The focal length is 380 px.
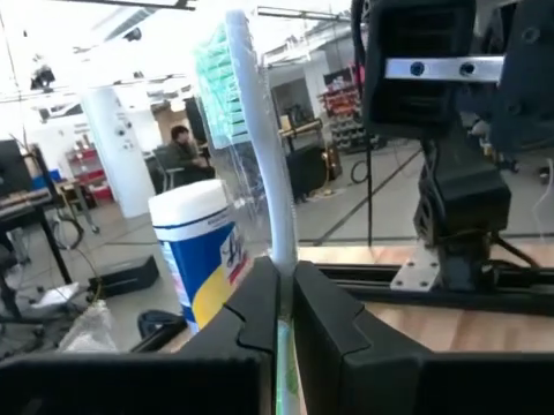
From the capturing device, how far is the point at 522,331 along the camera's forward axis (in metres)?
0.387

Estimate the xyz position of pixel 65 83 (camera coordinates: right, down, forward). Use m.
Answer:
(-2.567, -1.504, 4.319)

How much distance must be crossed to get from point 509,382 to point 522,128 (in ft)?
0.547

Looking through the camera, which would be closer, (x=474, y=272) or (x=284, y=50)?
(x=474, y=272)

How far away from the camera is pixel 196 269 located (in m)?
0.454

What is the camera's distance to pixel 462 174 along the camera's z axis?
0.408 m

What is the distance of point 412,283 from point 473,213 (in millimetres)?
122

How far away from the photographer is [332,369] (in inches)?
2.56

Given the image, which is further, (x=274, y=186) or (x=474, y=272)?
(x=474, y=272)

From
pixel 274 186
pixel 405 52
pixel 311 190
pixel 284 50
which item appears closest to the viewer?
pixel 274 186

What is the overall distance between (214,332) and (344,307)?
2.7 cm

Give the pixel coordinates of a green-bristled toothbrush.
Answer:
(244, 104)

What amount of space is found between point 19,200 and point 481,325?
127.03 inches

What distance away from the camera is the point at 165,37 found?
15.966 feet

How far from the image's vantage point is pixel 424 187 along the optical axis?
431 mm

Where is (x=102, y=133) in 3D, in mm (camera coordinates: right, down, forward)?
(-2230, -948, 4588)

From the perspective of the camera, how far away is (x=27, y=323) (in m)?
2.617

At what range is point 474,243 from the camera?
1.406 ft
